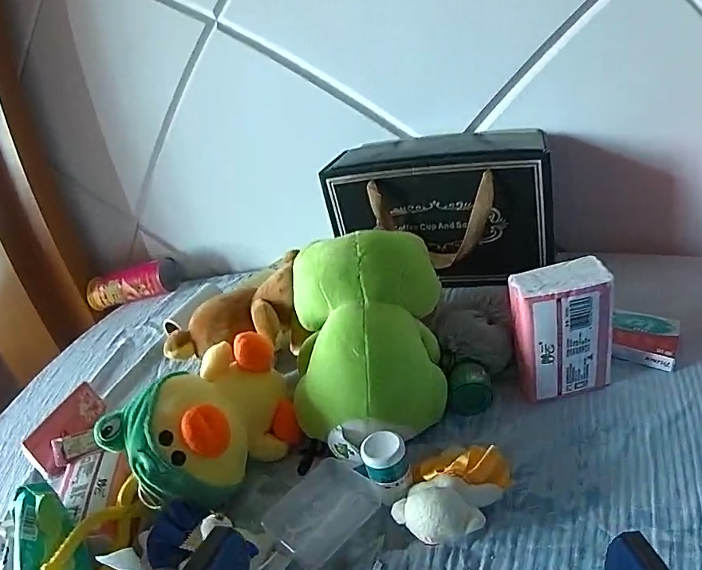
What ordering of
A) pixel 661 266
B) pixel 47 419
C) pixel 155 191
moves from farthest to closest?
1. pixel 155 191
2. pixel 661 266
3. pixel 47 419

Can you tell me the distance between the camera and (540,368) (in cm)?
40.5

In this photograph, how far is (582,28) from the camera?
527 millimetres

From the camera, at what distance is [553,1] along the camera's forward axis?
0.522m

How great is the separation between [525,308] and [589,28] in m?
0.422

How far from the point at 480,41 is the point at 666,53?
0.806 feet

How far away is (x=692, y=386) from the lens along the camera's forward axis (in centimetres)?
38.6

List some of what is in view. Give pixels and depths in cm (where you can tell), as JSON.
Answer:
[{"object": "upright pink tissue pack", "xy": [561, 331], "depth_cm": 38.6}, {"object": "clear plastic case", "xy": [320, 513]}, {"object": "teal-capped bottle", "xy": [384, 458], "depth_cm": 34.4}]

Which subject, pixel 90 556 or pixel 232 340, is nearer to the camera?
pixel 90 556

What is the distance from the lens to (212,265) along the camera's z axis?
915 millimetres

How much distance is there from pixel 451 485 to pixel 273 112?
0.607 metres

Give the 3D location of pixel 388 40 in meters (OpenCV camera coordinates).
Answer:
(0.038, -0.343, 0.620)

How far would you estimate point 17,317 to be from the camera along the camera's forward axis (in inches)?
37.14

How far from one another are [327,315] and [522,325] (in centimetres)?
17.1

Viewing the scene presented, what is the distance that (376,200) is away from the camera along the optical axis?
23.30 inches

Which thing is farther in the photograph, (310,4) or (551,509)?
(310,4)

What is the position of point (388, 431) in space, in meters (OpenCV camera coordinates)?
(0.030, 0.117, 0.381)

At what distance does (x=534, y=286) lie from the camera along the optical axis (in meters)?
0.387
